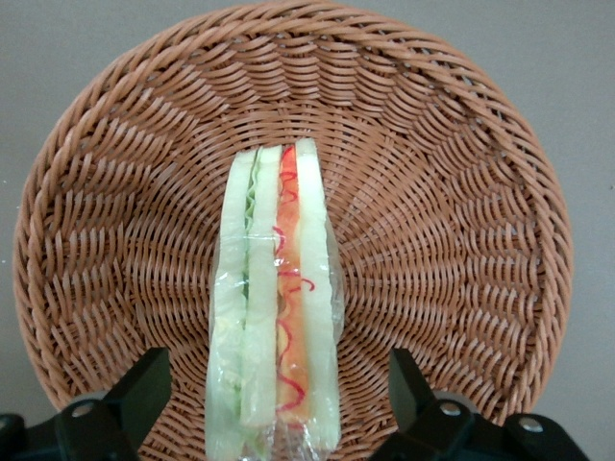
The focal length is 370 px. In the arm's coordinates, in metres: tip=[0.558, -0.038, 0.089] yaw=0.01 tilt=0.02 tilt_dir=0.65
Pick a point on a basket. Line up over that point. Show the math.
Basket: at (452, 191)
Going straight down, the gripper lands at: (282, 354)
Gap right in the picture ≈ 0.101 m
Gap up in the picture ≈ 0.068 m
Picture right, in the arm's axes = (cos(yaw), sin(yaw)) = (cos(0.01), sin(0.01)) = (1.000, 0.010)
Picture up, in the arm's axes = (-sin(yaw), cos(yaw)) = (-0.010, 1.000)
Move = gap right × picture right + gap up × picture up = 0.101 × (1.000, 0.010) + 0.068 × (-0.010, 1.000) = (0.100, 0.069) m
Goal = tip + move = (0.558, -0.038) + (0.100, 0.069) = (0.658, 0.031) m
Distance to move = √(0.100² + 0.069²) = 0.121 m
Already lined up (within 0.02 m)? 0.121 ≥ 0.02, so no
